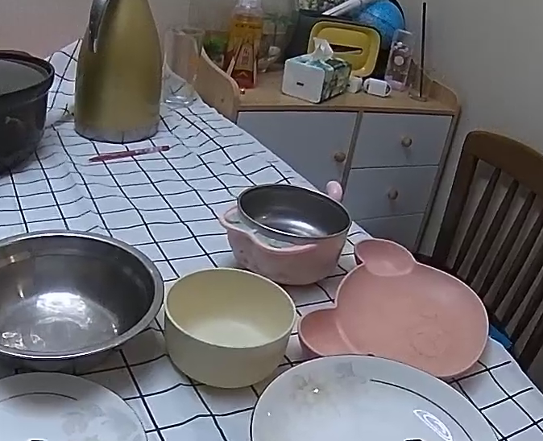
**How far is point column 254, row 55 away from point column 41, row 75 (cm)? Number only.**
50.8

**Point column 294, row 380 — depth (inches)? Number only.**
18.9

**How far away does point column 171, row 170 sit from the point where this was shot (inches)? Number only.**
34.5

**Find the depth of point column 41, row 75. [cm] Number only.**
79.7

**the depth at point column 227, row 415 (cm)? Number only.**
47.0

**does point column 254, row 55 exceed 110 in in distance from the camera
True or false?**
false

